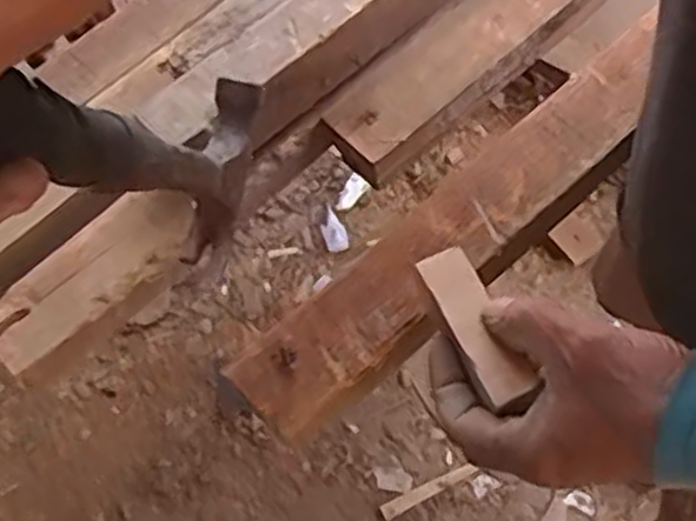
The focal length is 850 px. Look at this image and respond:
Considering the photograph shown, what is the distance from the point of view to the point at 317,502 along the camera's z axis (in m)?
1.262

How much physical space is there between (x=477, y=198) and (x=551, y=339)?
15.4 centimetres

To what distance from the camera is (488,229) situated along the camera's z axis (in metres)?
0.503

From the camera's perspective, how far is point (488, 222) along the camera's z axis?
1.654 feet

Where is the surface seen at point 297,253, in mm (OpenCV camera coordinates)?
(-82, -12, 1407)

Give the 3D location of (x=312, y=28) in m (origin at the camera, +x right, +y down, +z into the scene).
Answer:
(-0.022, -0.144, 0.527)

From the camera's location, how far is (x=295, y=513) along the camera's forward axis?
125.3cm

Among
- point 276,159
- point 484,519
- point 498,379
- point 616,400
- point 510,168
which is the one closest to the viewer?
point 616,400

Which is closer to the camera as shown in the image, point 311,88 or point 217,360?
point 311,88

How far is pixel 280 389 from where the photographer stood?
0.471 m

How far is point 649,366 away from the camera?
1.184ft

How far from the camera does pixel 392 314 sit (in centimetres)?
48.4

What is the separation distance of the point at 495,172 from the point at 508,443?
0.191 m

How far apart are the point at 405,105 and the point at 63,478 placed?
93.2cm

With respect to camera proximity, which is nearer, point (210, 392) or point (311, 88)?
point (311, 88)

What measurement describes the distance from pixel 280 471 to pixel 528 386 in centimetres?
93.2

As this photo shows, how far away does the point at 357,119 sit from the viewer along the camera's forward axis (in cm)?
57.1

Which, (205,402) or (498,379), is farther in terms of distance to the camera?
(205,402)

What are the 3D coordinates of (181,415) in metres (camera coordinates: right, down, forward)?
(-0.248, 0.233, 1.314)

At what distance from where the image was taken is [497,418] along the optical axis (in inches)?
15.73

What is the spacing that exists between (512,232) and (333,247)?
927 mm

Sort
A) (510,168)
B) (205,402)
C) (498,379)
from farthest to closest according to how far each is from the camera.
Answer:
(205,402)
(510,168)
(498,379)

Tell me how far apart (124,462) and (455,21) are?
921 millimetres
